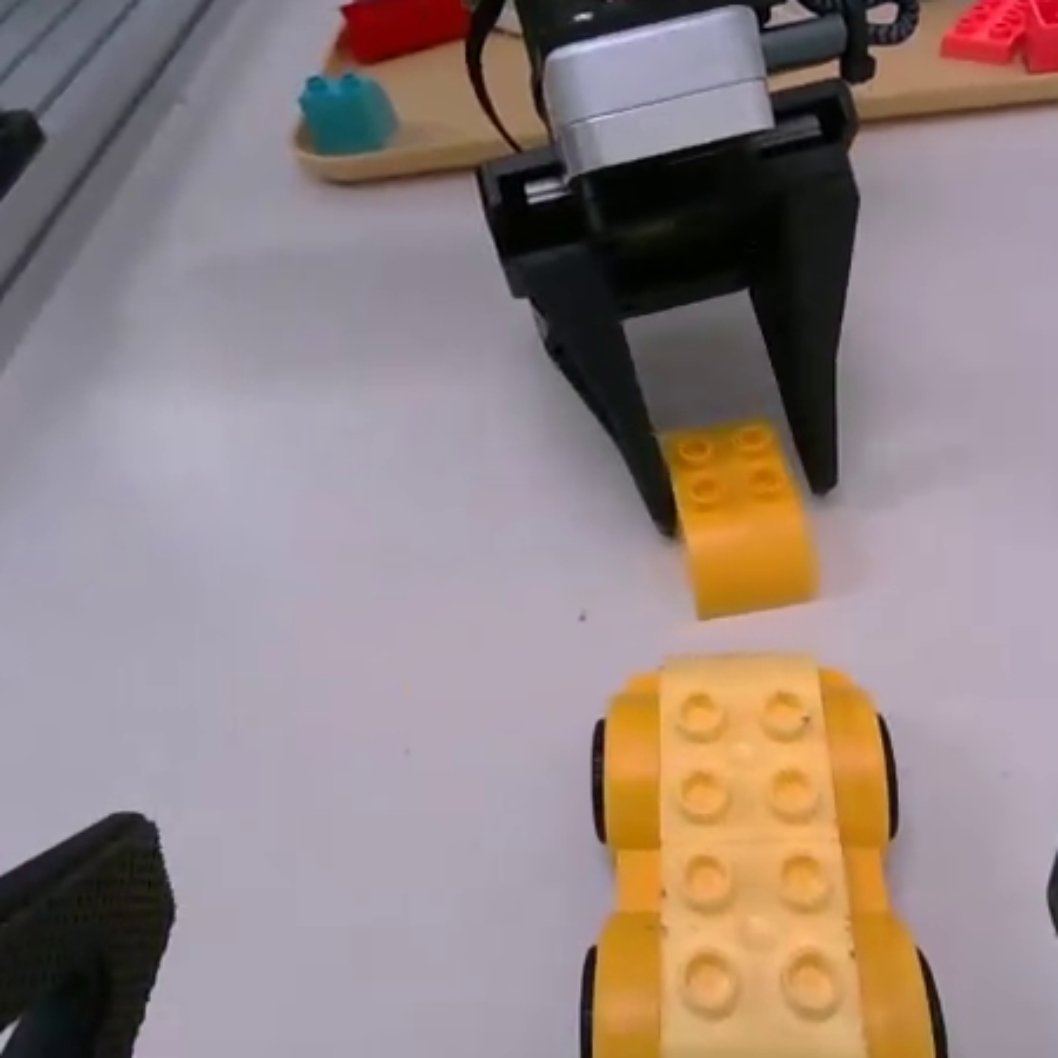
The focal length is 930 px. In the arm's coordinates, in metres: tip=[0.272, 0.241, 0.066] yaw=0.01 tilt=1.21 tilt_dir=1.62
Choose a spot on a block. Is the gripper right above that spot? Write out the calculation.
Block: pixel (751, 558)
Spot straight below the gripper: (650, 1041)
Offset right in the image ~ 0.028 m
Offset up in the image ~ 0.116 m
Image right, in the arm's axes = (cos(yaw), sin(yaw)) = (cos(0.01), sin(0.01)) = (1.000, 0.010)
Image up, in the arm's axes = (-sin(yaw), cos(yaw)) = (-0.010, 1.000)
Move = offset right * image right + offset up * image up = 0.028 * (1.000, 0.010) + 0.116 * (-0.010, 1.000) = (0.027, 0.116) m
New position = tip + move = (0.272, 0.241) + (0.027, 0.116) = (0.299, 0.357) m
Distance to move = sqrt(0.027**2 + 0.116**2) = 0.119 m
Lined up (within 0.02 m)? 0.119 >= 0.02, so no
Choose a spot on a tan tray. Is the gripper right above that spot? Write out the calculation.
Tan tray: pixel (443, 135)
Spot straight below the gripper: (650, 1041)
Offset right in the image ~ -0.087 m
Offset up in the image ~ 0.395 m
Image right, in the arm's axes = (cos(yaw), sin(yaw)) = (cos(0.01), sin(0.01)) = (1.000, 0.010)
Image up, in the arm's axes = (-sin(yaw), cos(yaw)) = (-0.010, 1.000)
Move = offset right * image right + offset up * image up = -0.087 * (1.000, 0.010) + 0.395 * (-0.010, 1.000) = (-0.091, 0.394) m
New position = tip + move = (0.272, 0.241) + (-0.091, 0.394) = (0.181, 0.635) m
Distance to move = sqrt((-0.091)**2 + 0.394**2) = 0.404 m
Lined up (within 0.02 m)? 0.404 >= 0.02, so no
